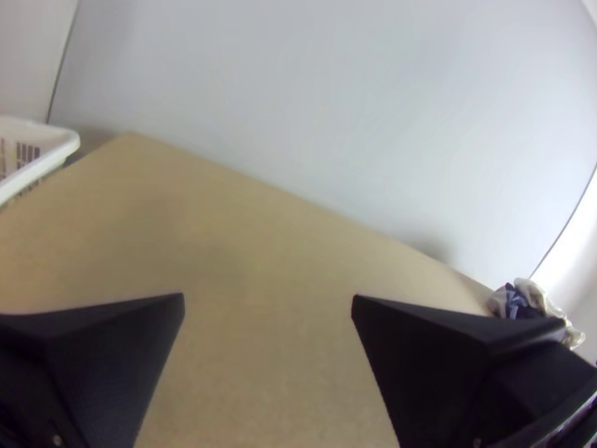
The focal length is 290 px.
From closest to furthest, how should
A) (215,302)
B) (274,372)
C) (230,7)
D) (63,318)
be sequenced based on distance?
(63,318) → (274,372) → (215,302) → (230,7)

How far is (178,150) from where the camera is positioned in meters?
0.49

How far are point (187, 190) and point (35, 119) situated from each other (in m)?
0.71

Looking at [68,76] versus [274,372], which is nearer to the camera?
[274,372]

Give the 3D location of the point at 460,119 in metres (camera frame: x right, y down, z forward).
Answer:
(0.434, -0.274, 0.633)

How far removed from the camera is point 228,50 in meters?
0.54

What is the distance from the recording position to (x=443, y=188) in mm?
739

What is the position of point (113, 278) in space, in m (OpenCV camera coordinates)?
(-0.167, 0.049, 0.217)

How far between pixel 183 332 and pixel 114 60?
26.89 inches

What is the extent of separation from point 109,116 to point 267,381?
72.5 cm

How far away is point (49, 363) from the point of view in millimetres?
33

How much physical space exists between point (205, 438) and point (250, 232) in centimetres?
27.5

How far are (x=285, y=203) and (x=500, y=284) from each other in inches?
40.07

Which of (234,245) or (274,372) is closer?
(274,372)

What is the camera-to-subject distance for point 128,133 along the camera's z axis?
455mm

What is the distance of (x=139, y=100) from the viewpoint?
22.77 inches

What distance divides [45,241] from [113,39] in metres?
0.60

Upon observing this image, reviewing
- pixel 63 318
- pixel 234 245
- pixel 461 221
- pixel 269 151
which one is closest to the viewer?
pixel 63 318

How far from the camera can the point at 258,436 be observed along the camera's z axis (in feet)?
0.56

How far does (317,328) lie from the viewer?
299mm

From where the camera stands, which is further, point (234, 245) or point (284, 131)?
point (284, 131)

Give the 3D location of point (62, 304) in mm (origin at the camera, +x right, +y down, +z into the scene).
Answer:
(-188, 66, 166)

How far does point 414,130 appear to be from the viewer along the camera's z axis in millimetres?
653
